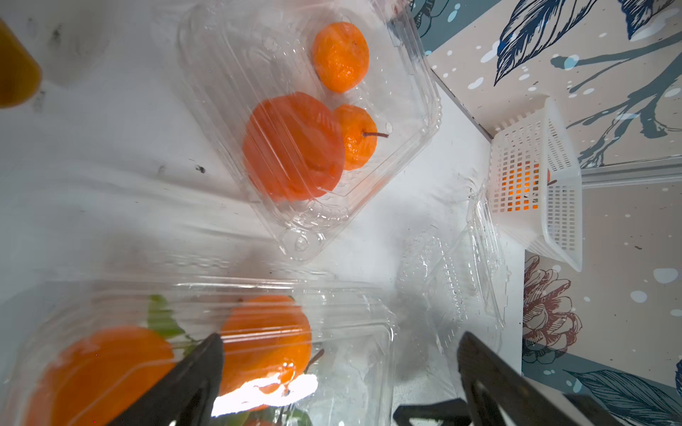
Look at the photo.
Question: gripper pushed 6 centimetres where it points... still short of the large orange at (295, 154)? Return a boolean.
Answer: True

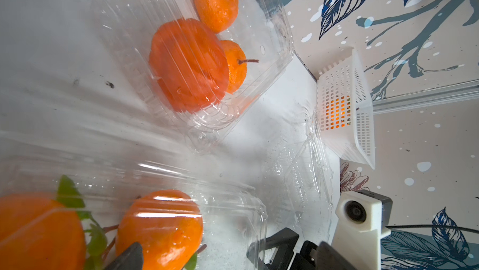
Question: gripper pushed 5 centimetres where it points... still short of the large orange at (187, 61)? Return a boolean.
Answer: True

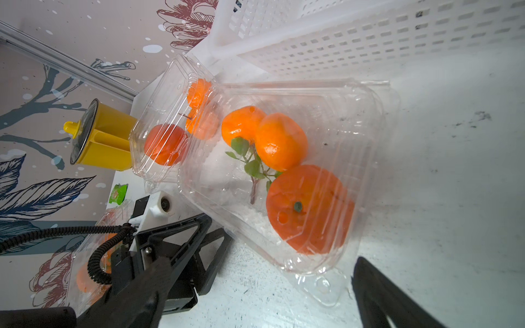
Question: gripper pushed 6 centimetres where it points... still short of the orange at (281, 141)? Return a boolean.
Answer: True

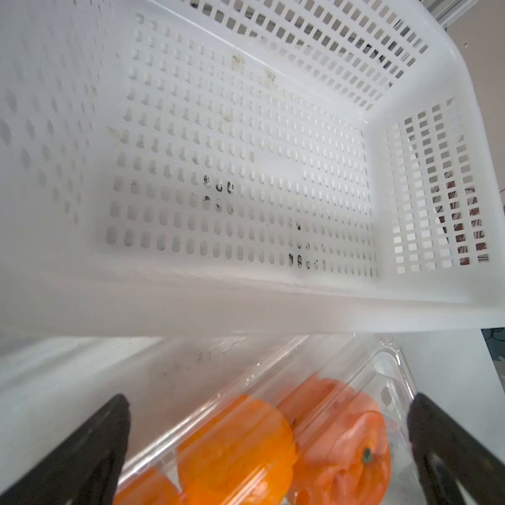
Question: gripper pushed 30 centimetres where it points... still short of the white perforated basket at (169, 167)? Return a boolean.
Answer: False

